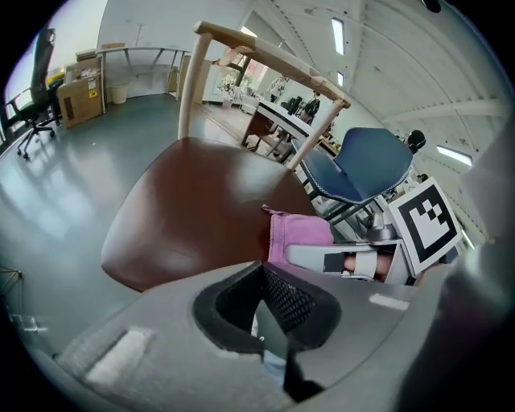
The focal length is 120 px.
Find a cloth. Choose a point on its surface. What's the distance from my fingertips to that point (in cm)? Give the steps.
Where the fingertips would meet: pixel (267, 260), depth: about 11.0 cm
Cloth: pixel (293, 233), depth: about 16.3 cm
Forward = object depth - fingertip depth = 16.3 - 11.0 = 5.3 cm
Right of the fingertips: about 3.9 cm
Down from the fingertips: about -1.3 cm
Total distance = sqrt(forward^2 + right^2 + down^2) = sqrt(5.3^2 + 3.9^2 + (-1.3)^2) = 6.7 cm
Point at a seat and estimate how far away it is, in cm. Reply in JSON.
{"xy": [193, 210], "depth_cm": 17.0}
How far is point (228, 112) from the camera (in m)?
2.316
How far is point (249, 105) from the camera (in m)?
2.970
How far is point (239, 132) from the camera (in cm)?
173.5
